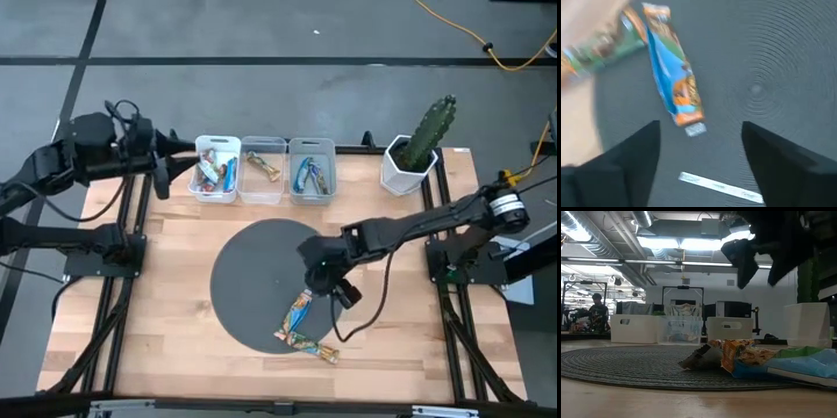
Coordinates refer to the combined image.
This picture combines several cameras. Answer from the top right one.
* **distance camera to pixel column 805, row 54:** 0.241 m.
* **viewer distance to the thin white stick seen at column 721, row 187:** 0.210 m.
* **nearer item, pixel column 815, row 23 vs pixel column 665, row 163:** Pixel column 665, row 163.
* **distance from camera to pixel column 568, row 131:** 0.194 m.
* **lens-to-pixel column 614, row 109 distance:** 0.201 m.
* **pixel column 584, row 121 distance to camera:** 0.197 m.
